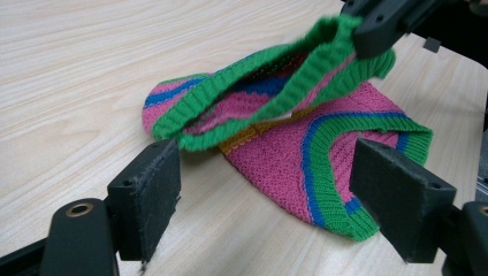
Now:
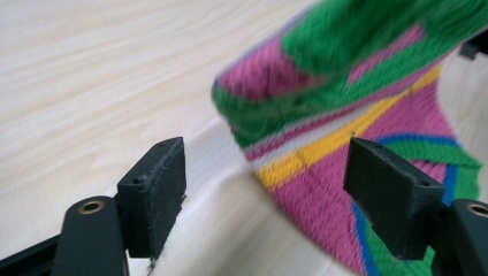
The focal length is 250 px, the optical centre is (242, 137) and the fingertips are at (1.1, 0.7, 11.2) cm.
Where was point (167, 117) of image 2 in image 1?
[139, 91]
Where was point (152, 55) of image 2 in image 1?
[128, 38]
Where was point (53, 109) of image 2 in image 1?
[28, 82]
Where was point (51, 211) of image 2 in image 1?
[22, 166]
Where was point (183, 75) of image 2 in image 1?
[157, 56]
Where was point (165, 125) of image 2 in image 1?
[137, 98]
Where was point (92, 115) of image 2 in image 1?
[66, 88]
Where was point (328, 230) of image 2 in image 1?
[279, 185]
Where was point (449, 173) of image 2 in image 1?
[401, 138]
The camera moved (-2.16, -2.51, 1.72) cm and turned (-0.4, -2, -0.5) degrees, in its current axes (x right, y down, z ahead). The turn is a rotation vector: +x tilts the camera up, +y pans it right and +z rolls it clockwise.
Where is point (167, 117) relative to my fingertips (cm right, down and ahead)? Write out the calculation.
Same point in image 1: (139, 91)
Lens distortion: small
Corrected for the turn = (139, 91) rotated by (0.4, 2, 0.5) degrees = (149, 89)
Parallax in y = 89 − 117 = -28 px
Pixels from centre = 89 − 137 = -48 px
Depth = (focal length × move down − pixels from centre × move ahead) / parallax = (250 × (-2.51) − (-48) × 1.72) / (-28) = (-627.5 − (-82.56)) / (-28) = -544.94 / (-28) = 19.5 cm
Right of the camera = (x − centre x) × depth / focal length = (167 − 242) × 19.5 / 250 = -5.8 cm
Down from the camera = (y − centre y) × depth / focal length = (117 − 137) × 19.5 / 250 = -1.6 cm
Offset = (right, down, depth) − fingertips = (-5.8, -1.6, 19.5) − (1.1, 0.7, 11.2) = (-6.9, -2.3, 8.3) cm
Would closing now pinch that exact spot? no
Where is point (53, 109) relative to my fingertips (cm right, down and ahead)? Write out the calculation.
Same point in image 1: (28, 82)
Lens distortion: small
Corrected for the turn = (28, 82) rotated by (0.4, 2, 0.5) degrees = (43, 80)
Parallax in y = 80 − 109 = -29 px
Pixels from centre = 80 − 137 = -57 px
Depth = (focal length × move down − pixels from centre × move ahead) / parallax = (250 × (-2.51) − (-57) × 1.72) / (-29) = (-627.5 − (-98.04)) / (-29) = -529.46 / (-29) = 18.3 cm
Right of the camera ≈ -14.0 cm
Down from the camera ≈ -2.1 cm
Offset = (right, down, depth) − fingertips = (-14.0, -2.1, 18.3) − (1.1, 0.7, 11.2) = (-15.1, -2.8, 7.1) cm
Would closing now pinch that exact spot? no
